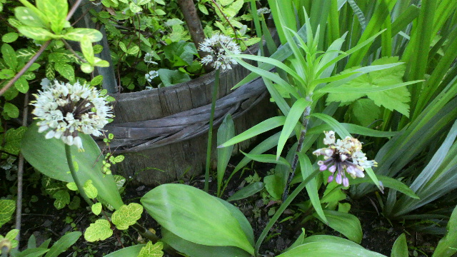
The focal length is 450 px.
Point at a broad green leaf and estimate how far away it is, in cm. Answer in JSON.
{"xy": [195, 215], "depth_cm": 44.1}
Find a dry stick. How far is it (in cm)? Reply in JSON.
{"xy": [21, 170], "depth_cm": 48.3}
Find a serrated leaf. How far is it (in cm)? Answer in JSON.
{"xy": [376, 81], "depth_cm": 48.0}
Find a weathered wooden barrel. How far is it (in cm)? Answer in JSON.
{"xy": [181, 125], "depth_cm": 53.7}
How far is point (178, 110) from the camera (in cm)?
53.9
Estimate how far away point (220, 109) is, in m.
0.552
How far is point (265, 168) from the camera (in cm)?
63.3
